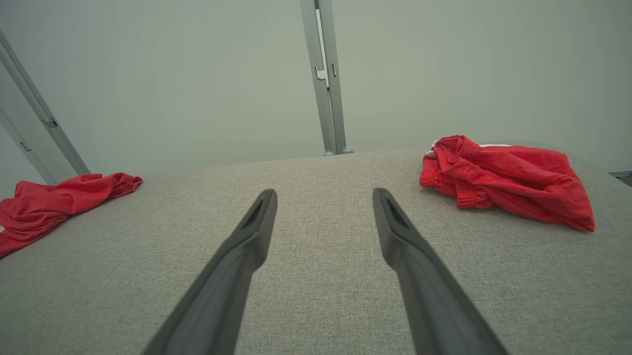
Seen from the camera, of pixel column 259, row 179 and pixel column 565, row 338 the further one is pixel column 259, row 179.
The distance from the camera to pixel column 155, row 252 is 28.4 centimetres.
Looking at pixel column 444, row 148 and pixel column 118, row 150, the one further back is pixel column 118, row 150.
The image puts pixel column 78, row 242 at a depth of 32.8 centimetres.
Looking through the camera, pixel column 160, row 215 is about 35.2 centimetres away.
